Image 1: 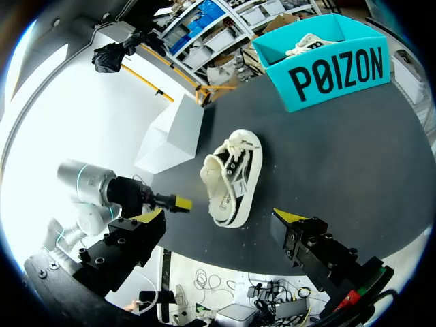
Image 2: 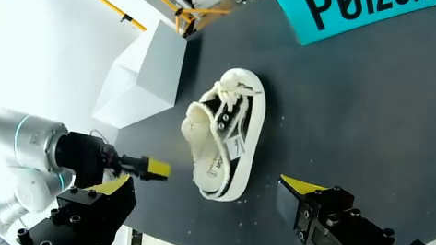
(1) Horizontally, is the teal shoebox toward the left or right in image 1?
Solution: Right.
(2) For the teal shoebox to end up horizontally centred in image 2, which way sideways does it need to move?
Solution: Left.
